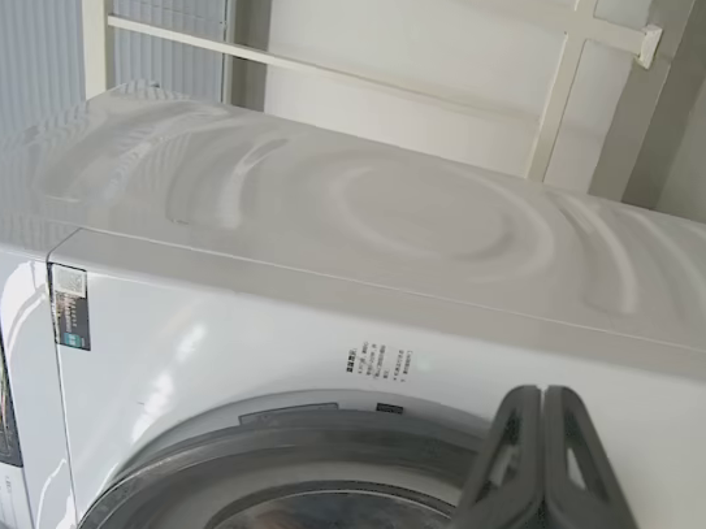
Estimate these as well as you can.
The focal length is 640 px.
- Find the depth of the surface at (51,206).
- ~519 mm
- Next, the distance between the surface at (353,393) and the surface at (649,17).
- ~929 mm
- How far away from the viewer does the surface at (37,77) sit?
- ~1340 mm
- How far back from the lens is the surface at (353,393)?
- ~471 mm
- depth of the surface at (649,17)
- ~1041 mm
